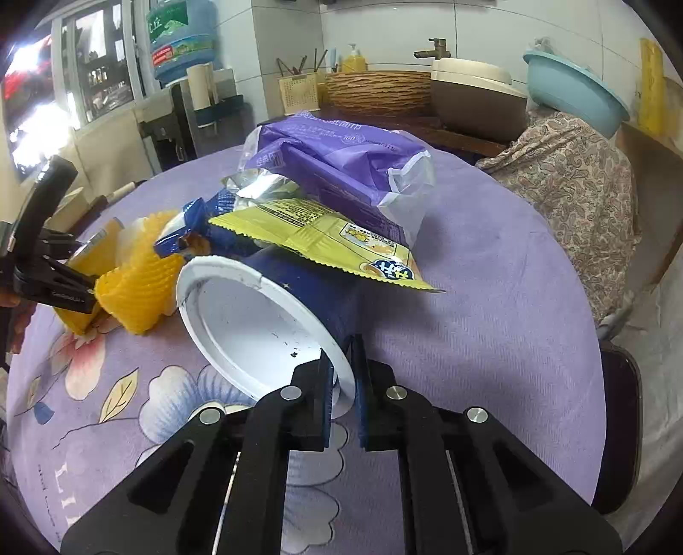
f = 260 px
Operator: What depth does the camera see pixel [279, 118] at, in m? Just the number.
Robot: 0.809
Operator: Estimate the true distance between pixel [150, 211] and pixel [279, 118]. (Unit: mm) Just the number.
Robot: 685
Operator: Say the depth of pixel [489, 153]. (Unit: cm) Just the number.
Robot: 48.7
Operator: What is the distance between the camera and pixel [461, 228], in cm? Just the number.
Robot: 21.3
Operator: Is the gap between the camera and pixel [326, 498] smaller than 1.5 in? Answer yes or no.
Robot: no
